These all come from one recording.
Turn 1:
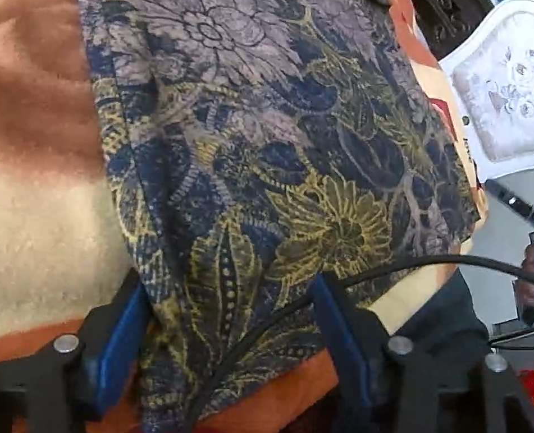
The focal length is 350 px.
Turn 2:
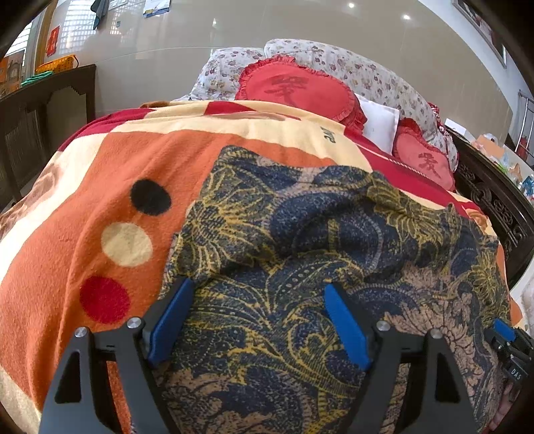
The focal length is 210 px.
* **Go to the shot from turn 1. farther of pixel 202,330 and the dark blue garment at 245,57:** The dark blue garment at 245,57.
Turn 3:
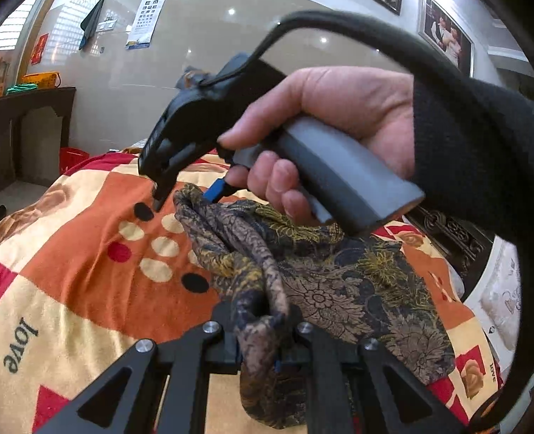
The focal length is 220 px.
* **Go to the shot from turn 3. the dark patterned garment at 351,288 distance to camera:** 27.5cm.
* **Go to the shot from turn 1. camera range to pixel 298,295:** 15.8cm.
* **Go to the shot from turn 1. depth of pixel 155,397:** 9.4cm.
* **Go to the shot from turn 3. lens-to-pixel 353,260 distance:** 31.5cm.
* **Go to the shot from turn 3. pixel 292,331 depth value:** 7.8cm.
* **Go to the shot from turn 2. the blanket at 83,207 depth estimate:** 11.5cm.
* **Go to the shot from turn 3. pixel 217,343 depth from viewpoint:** 7.1cm.
